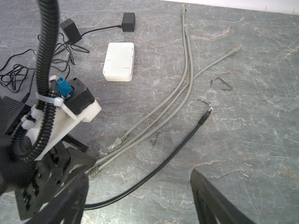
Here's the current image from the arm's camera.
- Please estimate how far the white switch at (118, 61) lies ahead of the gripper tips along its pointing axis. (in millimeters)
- 267mm.
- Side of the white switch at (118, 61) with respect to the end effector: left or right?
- Left.
